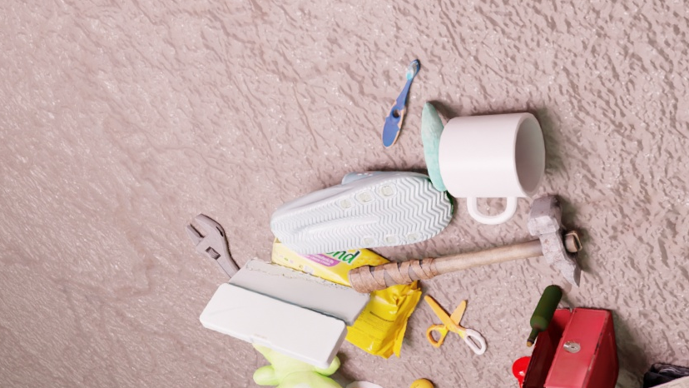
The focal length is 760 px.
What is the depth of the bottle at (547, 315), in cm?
97.1
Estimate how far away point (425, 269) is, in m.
0.952
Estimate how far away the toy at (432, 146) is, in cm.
89.0
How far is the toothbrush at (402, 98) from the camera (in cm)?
90.9
